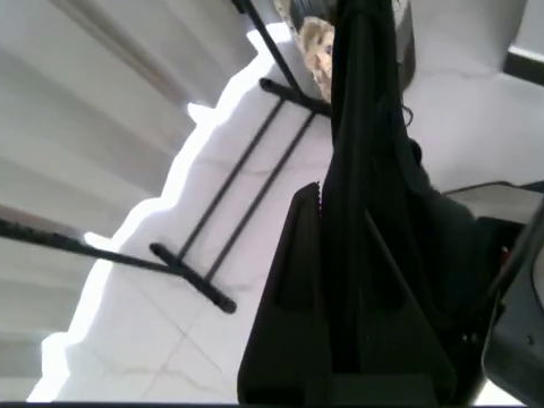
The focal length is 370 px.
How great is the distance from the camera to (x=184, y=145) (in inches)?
57.88

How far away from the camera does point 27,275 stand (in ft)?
4.222

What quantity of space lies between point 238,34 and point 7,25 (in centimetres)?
74.8

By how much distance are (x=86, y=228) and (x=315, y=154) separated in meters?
0.888

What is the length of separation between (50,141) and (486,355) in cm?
123.9

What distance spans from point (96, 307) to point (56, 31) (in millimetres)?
914

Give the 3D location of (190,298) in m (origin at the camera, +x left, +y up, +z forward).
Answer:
(0.267, -0.316, 1.236)

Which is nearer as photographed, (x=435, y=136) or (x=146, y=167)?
(x=435, y=136)

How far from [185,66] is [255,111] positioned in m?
0.294

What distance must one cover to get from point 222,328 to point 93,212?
0.653m

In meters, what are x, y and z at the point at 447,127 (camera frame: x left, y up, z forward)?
(-0.536, 0.233, 1.094)

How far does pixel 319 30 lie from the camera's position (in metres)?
0.767

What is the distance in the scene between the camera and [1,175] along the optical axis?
108.3cm

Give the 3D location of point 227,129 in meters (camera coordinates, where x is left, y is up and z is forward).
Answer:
(0.167, 0.280, 1.409)

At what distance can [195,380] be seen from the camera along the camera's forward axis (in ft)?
3.733

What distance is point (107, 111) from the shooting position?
1.217 meters

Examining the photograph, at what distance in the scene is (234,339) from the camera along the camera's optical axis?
1.134m

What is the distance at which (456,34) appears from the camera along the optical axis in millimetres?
1184

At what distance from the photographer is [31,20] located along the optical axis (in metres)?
0.956
